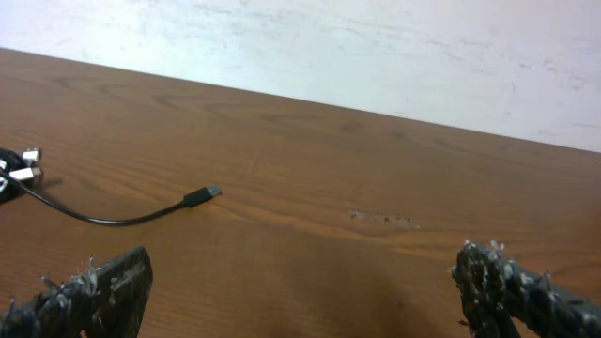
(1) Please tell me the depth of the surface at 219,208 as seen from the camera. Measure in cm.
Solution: 32.6 cm
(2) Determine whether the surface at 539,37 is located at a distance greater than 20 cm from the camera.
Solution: yes
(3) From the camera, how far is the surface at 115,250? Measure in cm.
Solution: 26.9 cm
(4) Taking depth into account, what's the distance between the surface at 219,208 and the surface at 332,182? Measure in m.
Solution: 0.144 m
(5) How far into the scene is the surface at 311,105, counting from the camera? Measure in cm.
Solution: 56.6 cm
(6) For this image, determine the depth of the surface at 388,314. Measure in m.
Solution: 0.250 m
